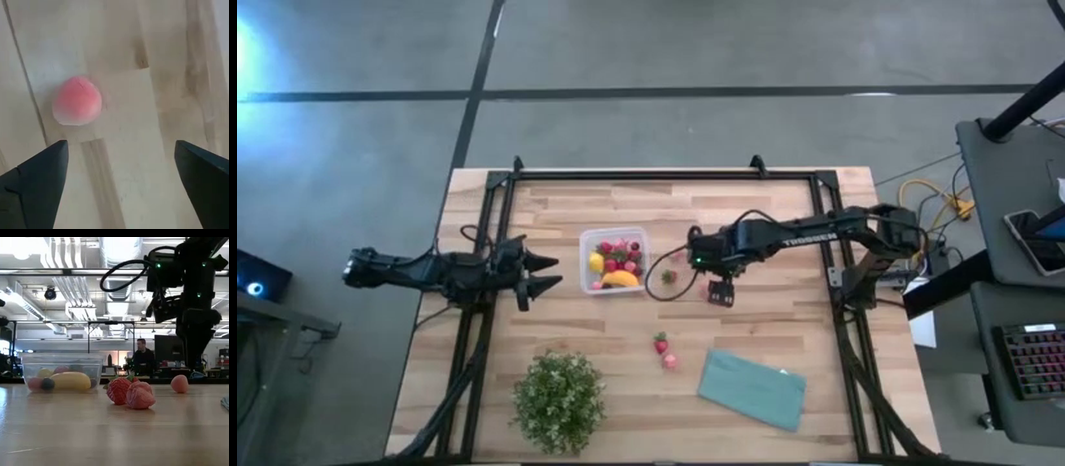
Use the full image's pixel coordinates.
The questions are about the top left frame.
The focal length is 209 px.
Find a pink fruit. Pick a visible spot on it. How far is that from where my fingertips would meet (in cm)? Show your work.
Where the fingertips would meet: pixel (127, 150), depth ~ 10.9 cm
Pink fruit: pixel (77, 100), depth ~ 14.4 cm
Forward = object depth - fingertip depth = 14.4 - 10.9 = 3.5 cm
Right of the fingertips ~ -3.2 cm
Down from the fingertips ~ -2.8 cm
Straight-line distance = sqrt(forward**2 + right**2 + down**2) = sqrt(3.5**2 + (-3.2)**2 + (-2.8)**2) = 5.5 cm
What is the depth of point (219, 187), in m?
0.074
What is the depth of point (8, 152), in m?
0.157
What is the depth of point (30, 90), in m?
0.147
